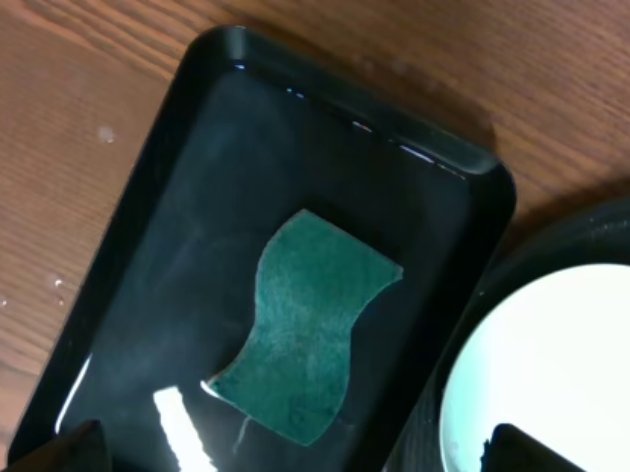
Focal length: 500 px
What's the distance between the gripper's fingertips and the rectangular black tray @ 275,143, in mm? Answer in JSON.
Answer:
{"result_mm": 223}
